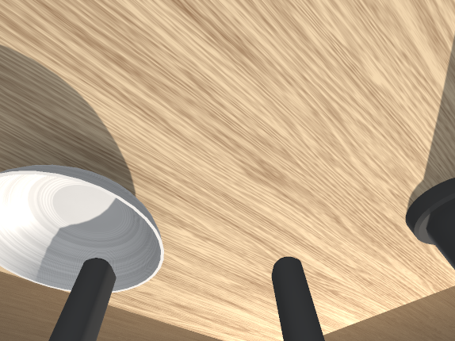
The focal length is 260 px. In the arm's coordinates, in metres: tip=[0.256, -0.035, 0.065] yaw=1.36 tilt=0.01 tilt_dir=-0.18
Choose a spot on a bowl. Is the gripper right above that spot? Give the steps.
Bowl: at (61, 225)
Going straight down, the gripper lands at: (203, 126)
Error right in the image ≈ -0.164 m
Error up in the image ≈ -0.118 m
Image right, in the arm's axes = (cos(yaw), sin(yaw)) = (cos(1.36), sin(1.36)) = (0.209, 0.978)
Image up, in the arm's axes = (-sin(yaw), cos(yaw)) = (-0.978, 0.209)
Move = error right * image right + error up * image up = -0.164 * (0.209, 0.978) + (-0.118) * (-0.978, 0.209) = (0.081, -0.185) m
Target = tip + move = (0.256, -0.035) + (0.081, -0.185) = (0.337, -0.220) m
Length of the move = sqrt(0.081^2 + (-0.185)^2) = 0.202 m
Lined up (within 0.02 m)? 0.202 >= 0.02, so no
